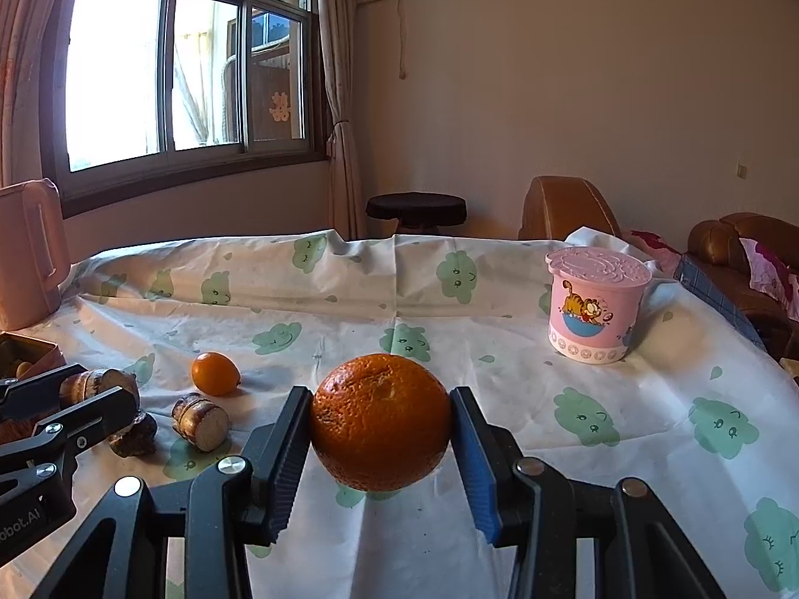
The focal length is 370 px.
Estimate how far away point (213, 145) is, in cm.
153.7
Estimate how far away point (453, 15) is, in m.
1.865
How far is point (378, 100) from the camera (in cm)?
232.4
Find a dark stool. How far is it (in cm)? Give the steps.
Location: (421, 212)
Opposite edges: (366, 213), (466, 213)
Size in pixels = 466 − 366 = 100 px
True size ≈ 58.1 cm
Depth = focal length × true size ÷ size in pixels = 370 × 58.1 ÷ 100 = 215.0 cm
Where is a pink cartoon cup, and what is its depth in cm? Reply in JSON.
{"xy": [599, 284], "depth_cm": 25.2}
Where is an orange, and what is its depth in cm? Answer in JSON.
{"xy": [381, 415], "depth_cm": 9.7}
